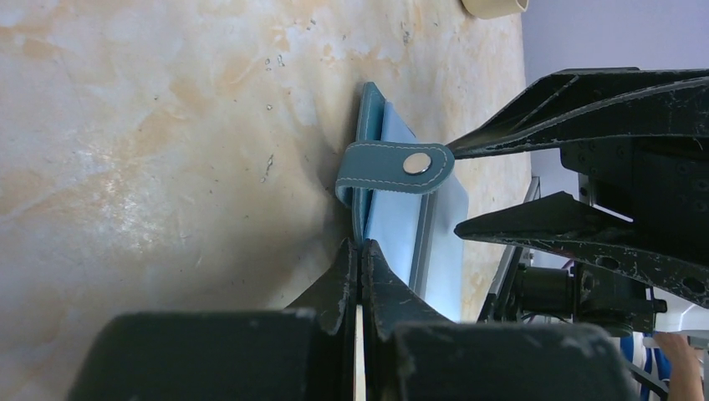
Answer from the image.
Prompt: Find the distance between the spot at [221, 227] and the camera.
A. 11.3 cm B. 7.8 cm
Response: A

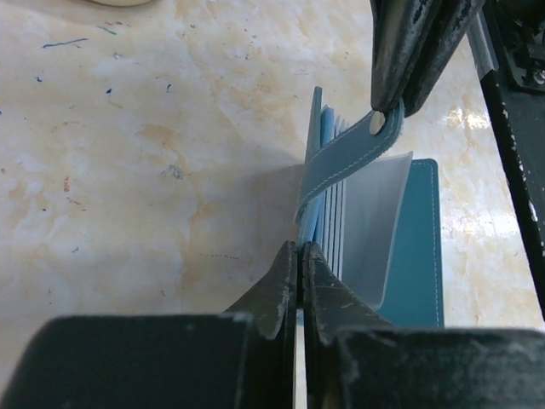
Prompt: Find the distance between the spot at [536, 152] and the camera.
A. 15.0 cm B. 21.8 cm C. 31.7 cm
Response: C

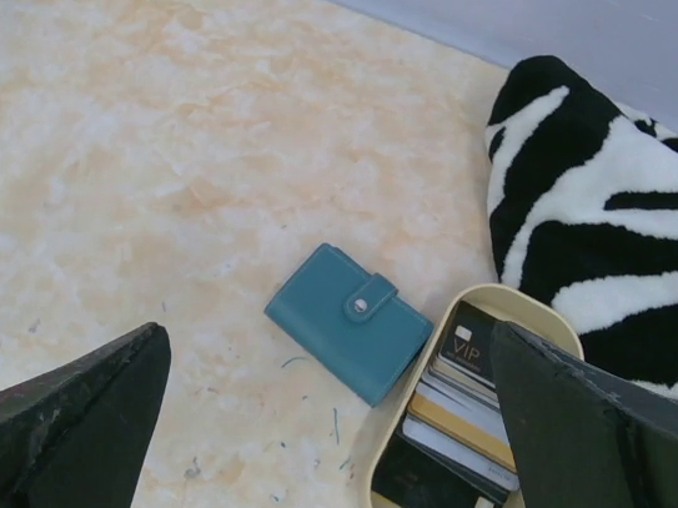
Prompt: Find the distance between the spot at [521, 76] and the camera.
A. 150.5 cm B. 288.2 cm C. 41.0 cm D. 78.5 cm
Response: C

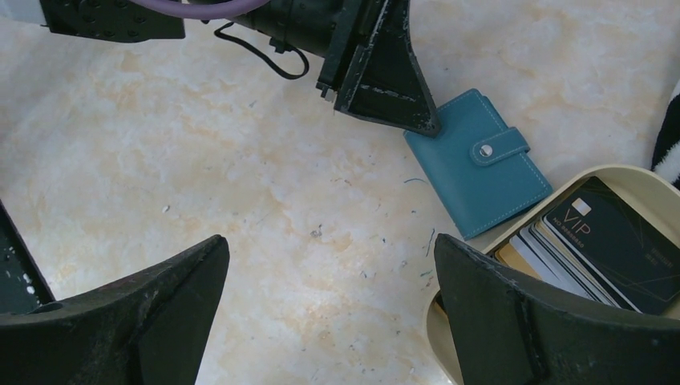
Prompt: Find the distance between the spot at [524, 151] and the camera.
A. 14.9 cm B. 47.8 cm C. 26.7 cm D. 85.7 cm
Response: C

